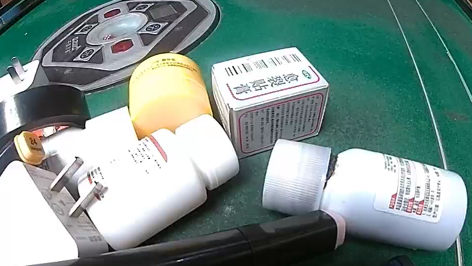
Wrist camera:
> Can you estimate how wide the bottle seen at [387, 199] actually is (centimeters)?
3.2 centimeters
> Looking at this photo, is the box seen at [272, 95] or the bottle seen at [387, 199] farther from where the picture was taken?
the box
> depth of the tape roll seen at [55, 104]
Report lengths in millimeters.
108 millimeters
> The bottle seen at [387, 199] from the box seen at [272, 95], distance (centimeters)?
6.2 centimeters
